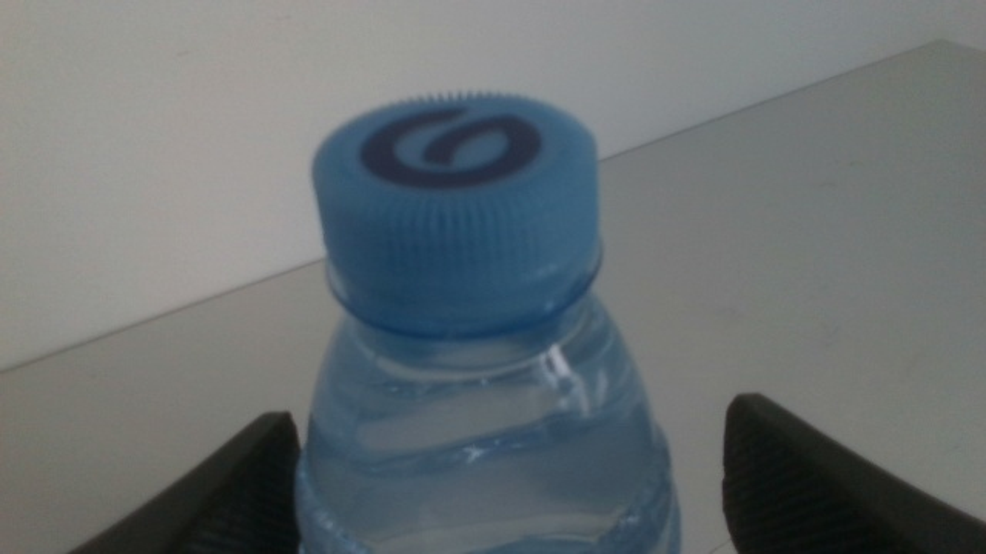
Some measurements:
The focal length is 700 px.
how far is the bottle off the gripper centerline, left or right (m)? Answer in JSON. Use signs: + is right.
Answer:
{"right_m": -0.006}
